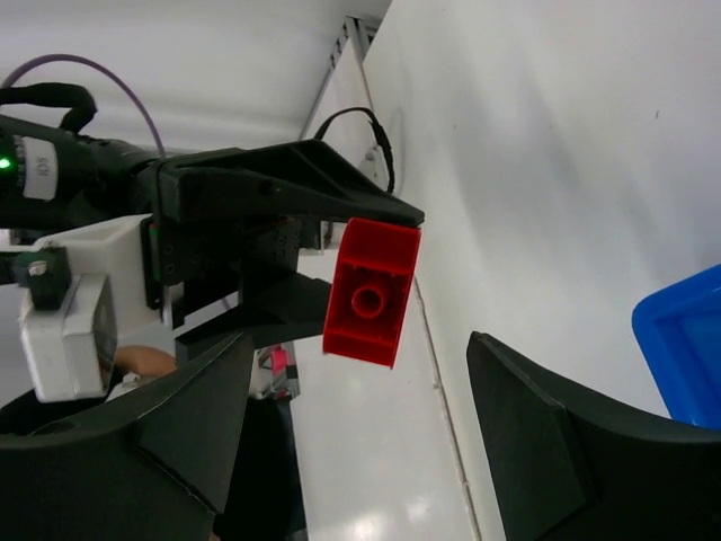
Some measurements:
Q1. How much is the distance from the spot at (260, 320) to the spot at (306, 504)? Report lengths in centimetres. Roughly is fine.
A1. Approximately 84 centimetres.

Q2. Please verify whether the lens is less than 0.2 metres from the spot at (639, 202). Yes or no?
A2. No

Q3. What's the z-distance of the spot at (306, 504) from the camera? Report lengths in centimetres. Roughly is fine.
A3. Estimated at 94 centimetres.

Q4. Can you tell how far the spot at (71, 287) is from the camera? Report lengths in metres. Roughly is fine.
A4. Depth: 0.18 metres.

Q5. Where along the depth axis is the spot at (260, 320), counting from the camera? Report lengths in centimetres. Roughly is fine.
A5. Its depth is about 25 centimetres.

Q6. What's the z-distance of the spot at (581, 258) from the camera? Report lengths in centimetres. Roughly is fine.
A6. Around 32 centimetres.

